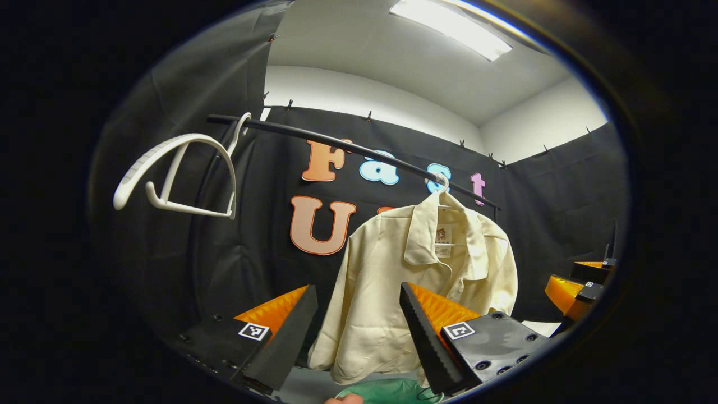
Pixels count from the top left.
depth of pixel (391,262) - 38 centimetres
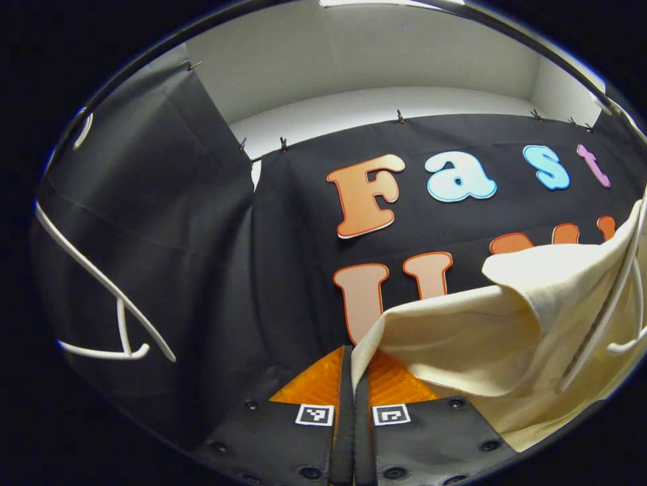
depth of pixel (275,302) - 66 centimetres
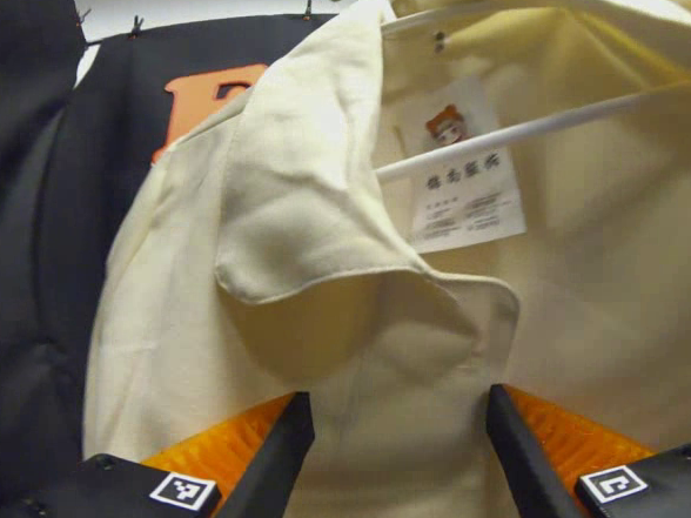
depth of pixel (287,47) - 86 centimetres
